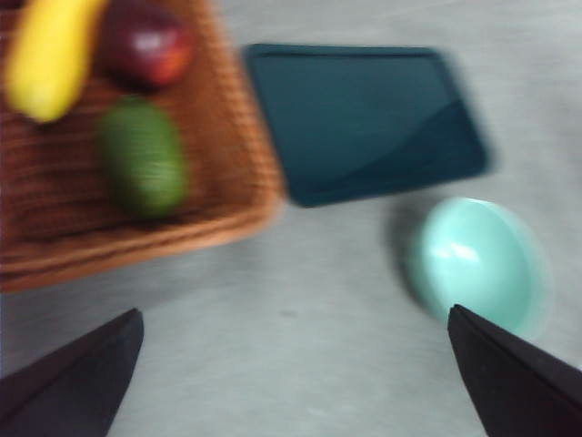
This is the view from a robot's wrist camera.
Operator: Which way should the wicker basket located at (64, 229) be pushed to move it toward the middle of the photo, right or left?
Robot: right
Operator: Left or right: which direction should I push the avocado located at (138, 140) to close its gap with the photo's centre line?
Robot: right
